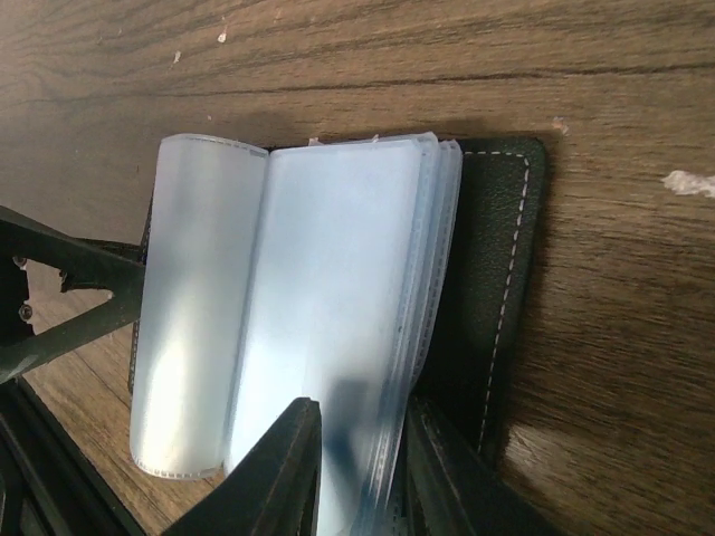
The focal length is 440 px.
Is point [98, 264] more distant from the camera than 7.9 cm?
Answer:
yes
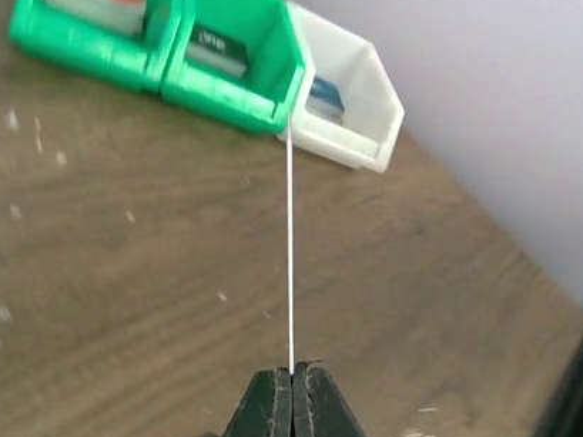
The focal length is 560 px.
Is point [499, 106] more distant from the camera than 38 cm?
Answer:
yes
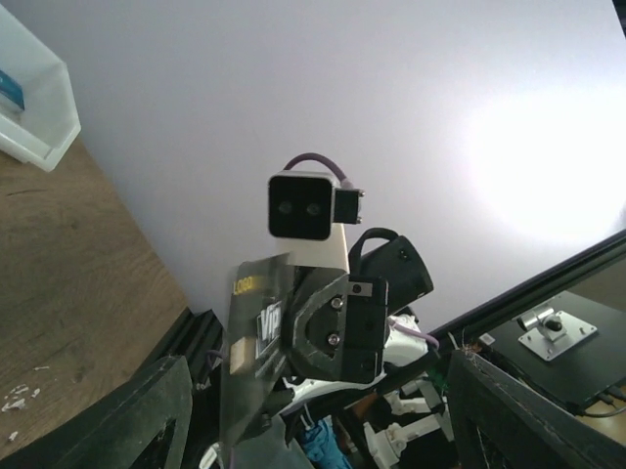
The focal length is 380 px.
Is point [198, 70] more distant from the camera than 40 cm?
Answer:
yes
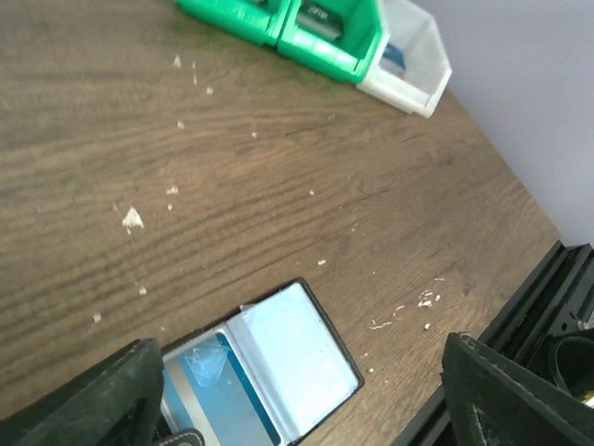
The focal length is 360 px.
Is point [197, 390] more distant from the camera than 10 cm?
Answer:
yes
